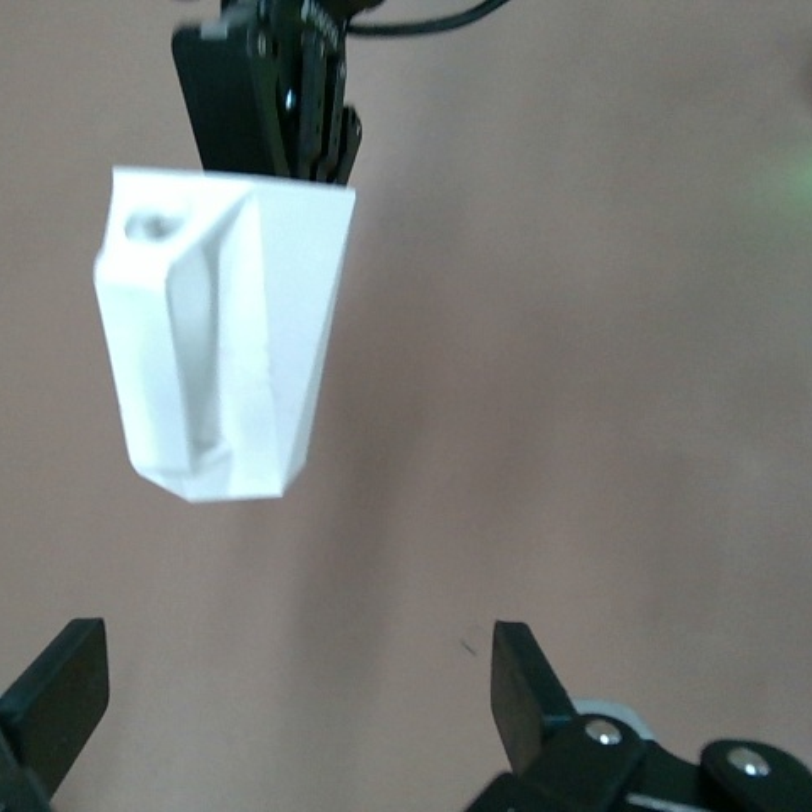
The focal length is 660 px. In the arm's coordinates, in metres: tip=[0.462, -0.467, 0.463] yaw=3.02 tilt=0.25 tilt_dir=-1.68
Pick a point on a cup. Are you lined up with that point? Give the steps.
Cup: pixel (225, 330)
Going straight down, the gripper lands at: (334, 557)
Error right in the image ≈ -0.028 m
Error up in the image ≈ 0.100 m
Image right, in the arm's axes = (cos(yaw), sin(yaw)) = (cos(3.02), sin(3.02)) = (-0.993, 0.121)
Image up, in the arm's axes = (-sin(yaw), cos(yaw)) = (-0.121, -0.993)
Move = error right × image right + error up × image up = -0.028 × (-0.993, 0.121) + 0.100 × (-0.121, -0.993) = (0.016, -0.103) m
Target = tip + move = (0.462, -0.467) + (0.016, -0.103) = (0.478, -0.570) m
Length of the move = √(0.016² + (-0.103)²) = 0.104 m
Lined up (within 0.02 m)? 0.104 ≥ 0.02, so no
